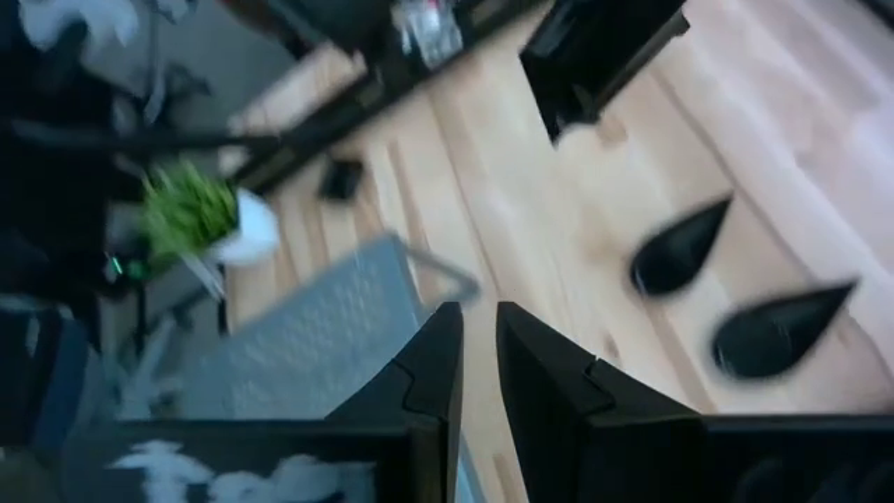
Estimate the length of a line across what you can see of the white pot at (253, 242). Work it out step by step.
Physical size ≈ 9.0 cm
Edge pixels: (235, 265), (264, 202)
Size in the image = √((264 - 235)² + (265 - 202)²) = 69 px
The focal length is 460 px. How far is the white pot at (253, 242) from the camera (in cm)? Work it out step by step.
Depth = focal length × physical size / size in the image = 460 × 9.0 / 69 = 60.0 cm
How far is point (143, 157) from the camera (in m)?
0.523
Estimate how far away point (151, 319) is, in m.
2.252
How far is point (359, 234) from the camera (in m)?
0.534
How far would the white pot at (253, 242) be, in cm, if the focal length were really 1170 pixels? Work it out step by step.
Depth = focal length × physical size / size in the image = 1170 × 9.0 / 69 = 152.6 cm
